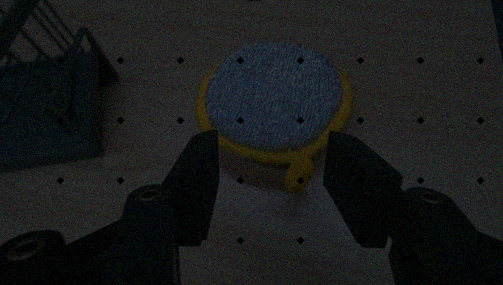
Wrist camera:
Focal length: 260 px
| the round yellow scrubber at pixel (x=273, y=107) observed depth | 7.1in. |
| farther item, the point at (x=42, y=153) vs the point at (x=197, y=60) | The point at (x=197, y=60). |
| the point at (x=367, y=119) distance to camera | 8.0in. |
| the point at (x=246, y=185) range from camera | 7.2in. |
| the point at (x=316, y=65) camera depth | 7.8in. |
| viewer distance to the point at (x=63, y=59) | 8.9in. |
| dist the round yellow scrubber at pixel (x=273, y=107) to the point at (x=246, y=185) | 2.3in. |
